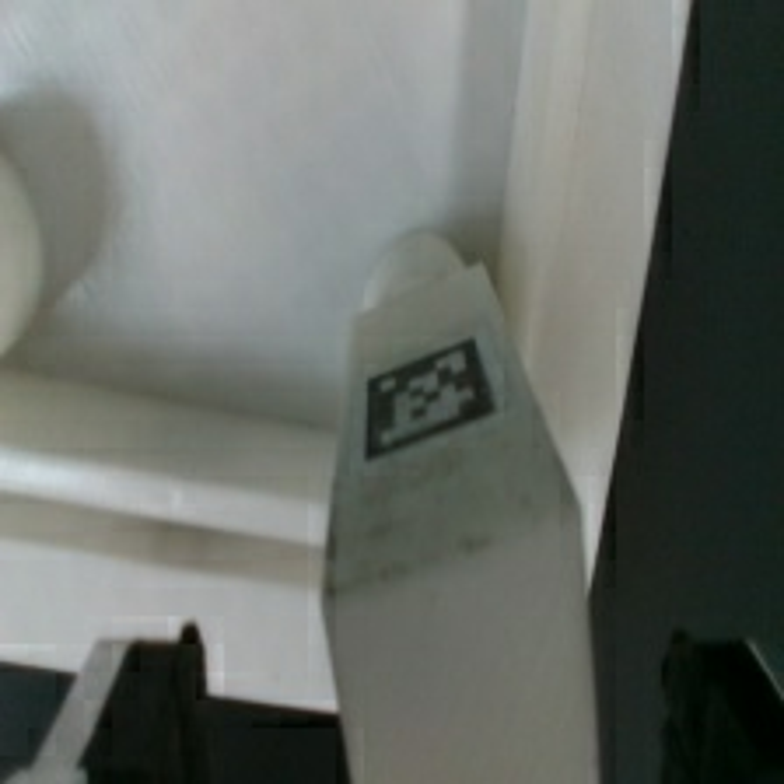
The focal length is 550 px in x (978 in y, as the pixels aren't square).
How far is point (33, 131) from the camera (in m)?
0.142
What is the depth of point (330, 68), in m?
0.142
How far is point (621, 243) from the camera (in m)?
0.126
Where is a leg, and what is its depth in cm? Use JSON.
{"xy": [428, 404], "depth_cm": 9.1}
